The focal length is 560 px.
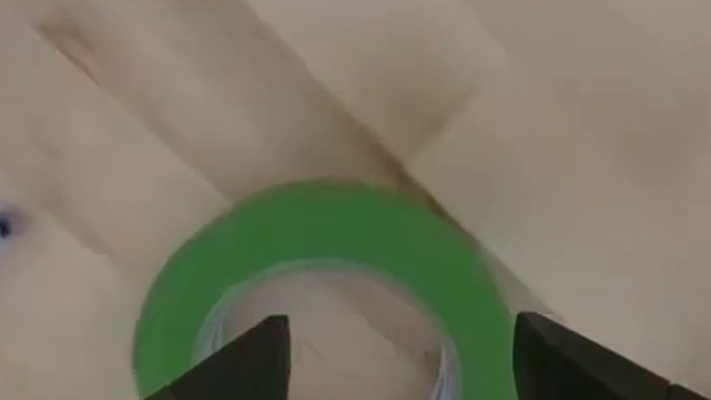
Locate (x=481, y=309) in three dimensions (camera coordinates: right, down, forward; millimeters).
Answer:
(37, 32, 161)

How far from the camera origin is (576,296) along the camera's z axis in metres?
0.180

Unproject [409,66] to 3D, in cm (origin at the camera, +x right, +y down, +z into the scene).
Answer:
(1.6, -4.0, 16.9)

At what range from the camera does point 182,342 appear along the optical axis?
17.0 centimetres

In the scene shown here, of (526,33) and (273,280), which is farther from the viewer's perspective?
(273,280)

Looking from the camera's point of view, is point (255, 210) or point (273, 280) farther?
point (273, 280)

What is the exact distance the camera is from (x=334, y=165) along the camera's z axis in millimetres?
176

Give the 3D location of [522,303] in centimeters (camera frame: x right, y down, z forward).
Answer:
(5.5, 3.4, 18.1)

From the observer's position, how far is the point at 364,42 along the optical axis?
6.63 inches

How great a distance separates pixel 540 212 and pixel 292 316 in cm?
8.9

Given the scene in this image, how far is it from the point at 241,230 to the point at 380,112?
5.5 centimetres

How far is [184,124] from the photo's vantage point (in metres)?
0.177

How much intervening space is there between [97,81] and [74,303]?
7.6cm

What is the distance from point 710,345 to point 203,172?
17.6 cm

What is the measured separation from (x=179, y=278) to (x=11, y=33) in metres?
0.093

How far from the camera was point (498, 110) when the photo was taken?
17.0cm

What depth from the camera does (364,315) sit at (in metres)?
0.193

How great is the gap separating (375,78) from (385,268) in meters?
0.057

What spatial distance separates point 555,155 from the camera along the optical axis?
6.75 inches

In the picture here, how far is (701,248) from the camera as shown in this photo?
174 mm
